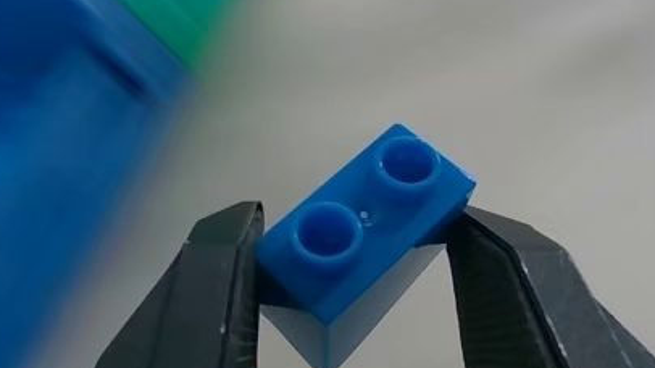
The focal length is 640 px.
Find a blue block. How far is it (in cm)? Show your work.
Position in the image: (355, 242)
Edges: (278, 327), (436, 152)
Span in pixels = √((436 - 278)² + (327 - 152)²) = 236 px
Real span ≈ 3.6 cm
Depth = focal length × real span / span in pixels = 640 × 3.6 / 236 = 9.8 cm
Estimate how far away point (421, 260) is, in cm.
10.1
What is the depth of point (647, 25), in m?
0.233
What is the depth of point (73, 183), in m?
0.157
